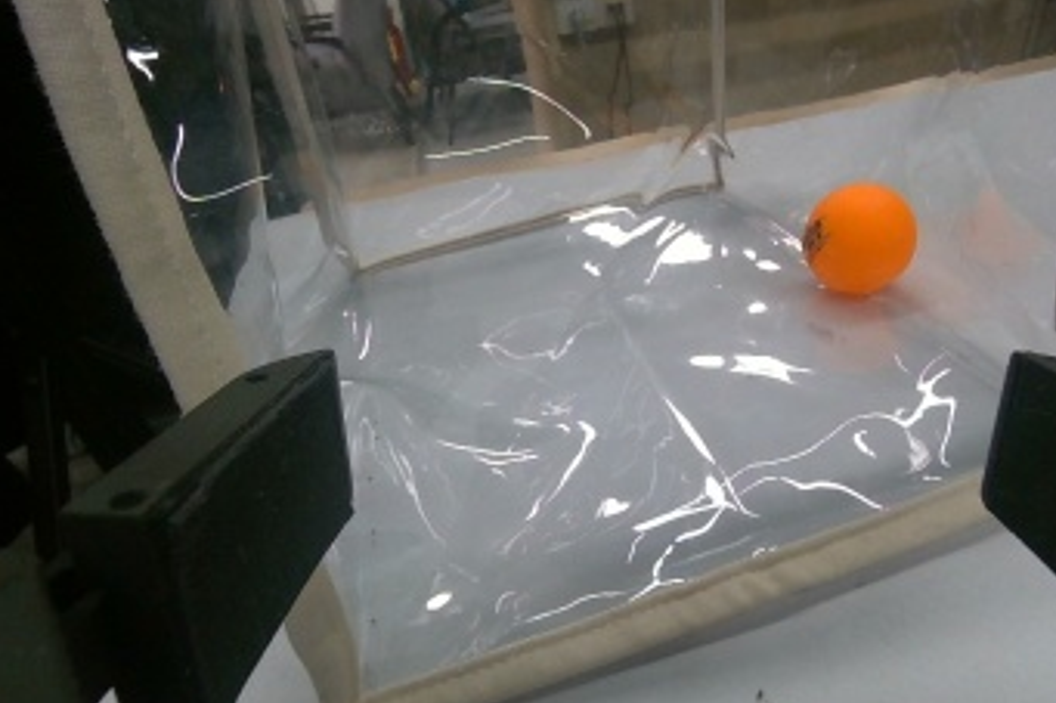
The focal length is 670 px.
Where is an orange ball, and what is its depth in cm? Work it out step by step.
Position in the image: (862, 233)
Edge pixels: (820, 278), (899, 199)
Size in pixels = √((899 − 820)² + (278 − 199)²) = 112 px
Physical size ≈ 4.0 cm
Depth = focal length × physical size / size in pixels = 670 × 4.0 / 112 = 23.9 cm
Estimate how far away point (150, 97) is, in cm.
10.2
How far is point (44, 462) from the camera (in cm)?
130.1
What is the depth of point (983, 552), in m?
0.161
